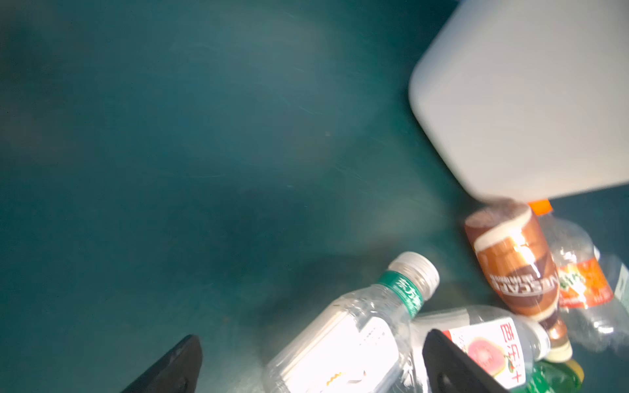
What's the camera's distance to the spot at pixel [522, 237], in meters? 0.206 meters.
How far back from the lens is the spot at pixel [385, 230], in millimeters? 234 millimeters.
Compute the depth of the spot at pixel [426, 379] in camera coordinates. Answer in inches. 6.8 inches.
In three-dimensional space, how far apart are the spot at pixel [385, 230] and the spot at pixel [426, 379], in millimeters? 121 millimeters.
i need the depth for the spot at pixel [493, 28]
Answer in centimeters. 17.0 centimeters.
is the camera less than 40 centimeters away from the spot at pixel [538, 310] Yes.
